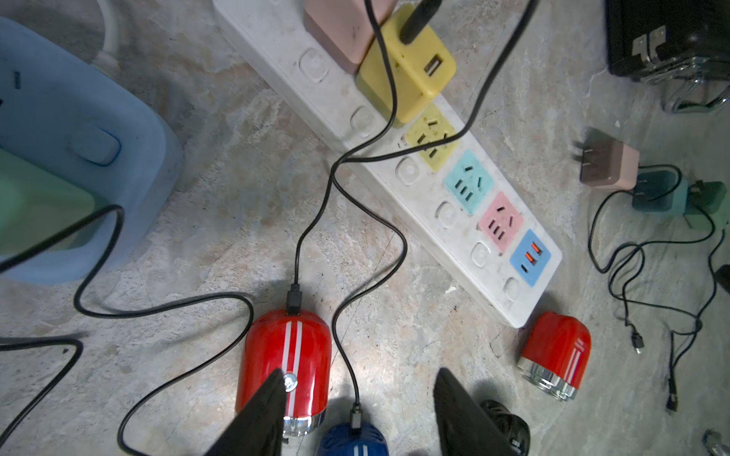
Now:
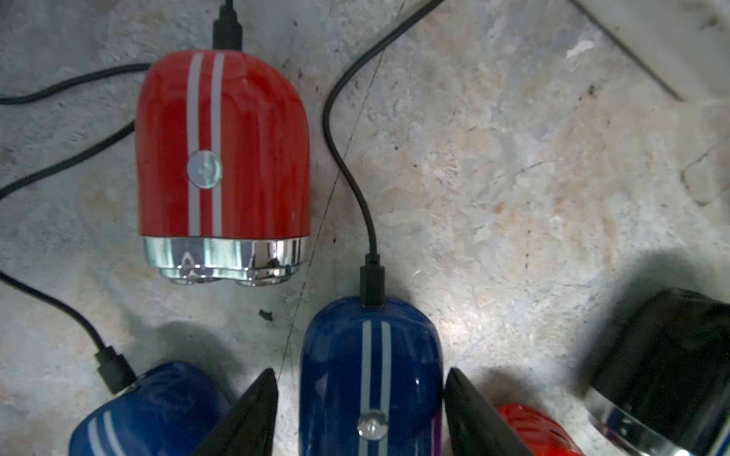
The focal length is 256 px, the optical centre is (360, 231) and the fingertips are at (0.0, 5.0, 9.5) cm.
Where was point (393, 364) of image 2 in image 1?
out of view
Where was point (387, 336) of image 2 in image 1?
[366, 453]
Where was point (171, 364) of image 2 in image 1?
out of view
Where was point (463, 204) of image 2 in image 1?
[399, 364]
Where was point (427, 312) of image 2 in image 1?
[378, 425]
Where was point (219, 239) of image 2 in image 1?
[293, 417]
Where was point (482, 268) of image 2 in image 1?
[406, 397]
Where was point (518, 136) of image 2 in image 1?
[425, 329]
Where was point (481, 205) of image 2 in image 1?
[408, 364]
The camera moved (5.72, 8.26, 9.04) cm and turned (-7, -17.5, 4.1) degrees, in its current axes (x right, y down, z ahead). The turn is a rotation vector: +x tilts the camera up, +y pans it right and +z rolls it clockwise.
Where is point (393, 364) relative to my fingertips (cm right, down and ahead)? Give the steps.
Match in image 1: out of view, so can't triangulate
Depth ≈ 8.5 cm
Right of the camera ≈ 1.1 cm
Down from the camera ≈ 4.1 cm
Offset = (right, down, depth) - fingertips = (1.1, 4.1, 8.5) - (0.0, 5.0, 9.5) = (1.1, -0.9, -1.0) cm
Would the fingertips close on that exact spot? maybe
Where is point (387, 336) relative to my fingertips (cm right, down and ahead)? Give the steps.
Match in image 1: (366, 453)
Lens distortion: small, but non-square pixels can throw off triangulation
Depth ≈ 8.6 cm
Right of the camera ≈ 0.9 cm
Down from the camera ≈ 3.3 cm
Offset = (right, down, depth) - fingertips = (0.9, 3.3, 8.6) - (0.0, 5.0, 9.5) = (0.9, -1.7, -0.9) cm
Would the fingertips close on that exact spot? no
